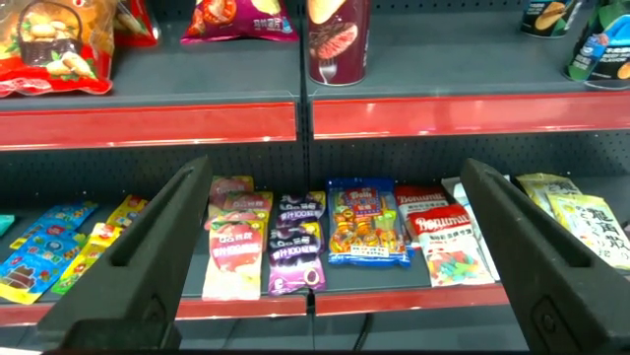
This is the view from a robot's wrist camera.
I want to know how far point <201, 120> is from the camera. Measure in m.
0.325

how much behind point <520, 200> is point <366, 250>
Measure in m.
0.536

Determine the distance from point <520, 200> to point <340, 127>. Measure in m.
0.244

